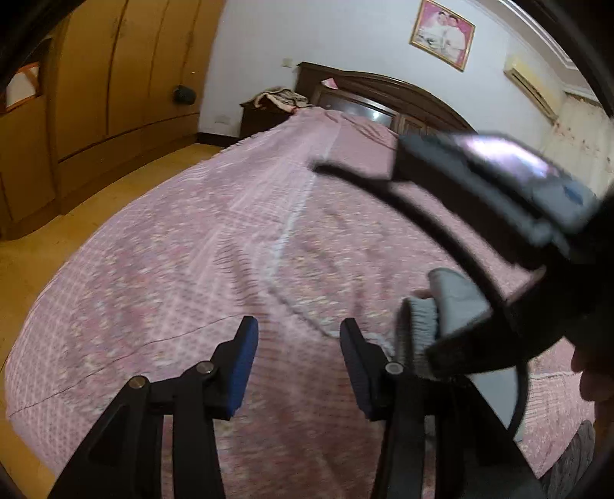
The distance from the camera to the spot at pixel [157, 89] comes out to one hundred twenty-eight centimetres.
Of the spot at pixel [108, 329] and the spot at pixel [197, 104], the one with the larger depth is the spot at pixel [197, 104].
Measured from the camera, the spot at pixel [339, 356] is nineteen centimetres away.
